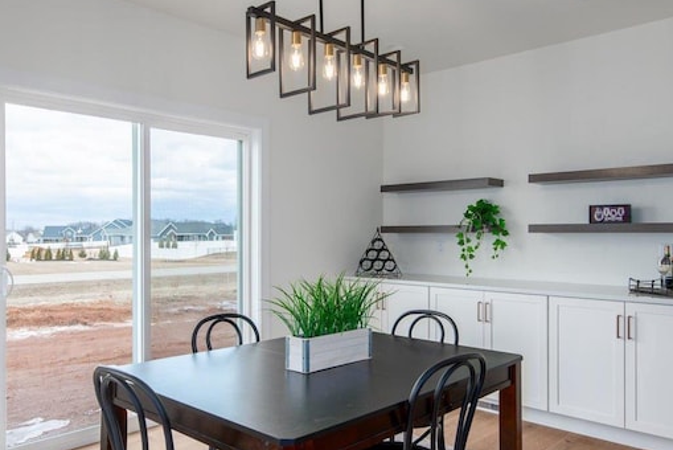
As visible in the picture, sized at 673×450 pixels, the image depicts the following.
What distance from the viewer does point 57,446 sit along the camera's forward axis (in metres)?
3.26

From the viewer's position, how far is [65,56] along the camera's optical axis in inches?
129

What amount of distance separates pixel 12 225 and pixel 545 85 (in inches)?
150

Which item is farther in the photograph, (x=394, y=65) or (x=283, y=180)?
(x=283, y=180)

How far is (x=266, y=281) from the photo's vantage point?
425cm

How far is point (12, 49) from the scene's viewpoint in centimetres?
308

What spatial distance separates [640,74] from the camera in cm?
394

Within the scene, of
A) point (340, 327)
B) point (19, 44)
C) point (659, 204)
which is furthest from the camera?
point (659, 204)

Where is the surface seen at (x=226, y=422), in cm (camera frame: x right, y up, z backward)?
(-32, -57, -160)

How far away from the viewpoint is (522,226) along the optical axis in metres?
4.46

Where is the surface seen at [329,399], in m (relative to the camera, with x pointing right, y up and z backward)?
(-0.02, -0.57, -1.81)

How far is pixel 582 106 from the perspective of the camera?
419 centimetres

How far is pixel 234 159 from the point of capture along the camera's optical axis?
168 inches

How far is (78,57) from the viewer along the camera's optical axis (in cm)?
333

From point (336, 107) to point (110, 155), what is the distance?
6.01 ft

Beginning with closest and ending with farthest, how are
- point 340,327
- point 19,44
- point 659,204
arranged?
point 340,327 < point 19,44 < point 659,204

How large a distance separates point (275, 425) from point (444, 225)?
355cm

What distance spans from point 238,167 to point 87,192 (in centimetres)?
116

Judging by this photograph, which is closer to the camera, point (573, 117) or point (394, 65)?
point (394, 65)

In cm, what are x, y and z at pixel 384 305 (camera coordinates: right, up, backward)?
(39, -66, -462)

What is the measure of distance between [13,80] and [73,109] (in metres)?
0.38

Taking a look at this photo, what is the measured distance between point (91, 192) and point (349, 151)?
2285mm

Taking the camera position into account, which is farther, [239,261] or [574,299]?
[239,261]
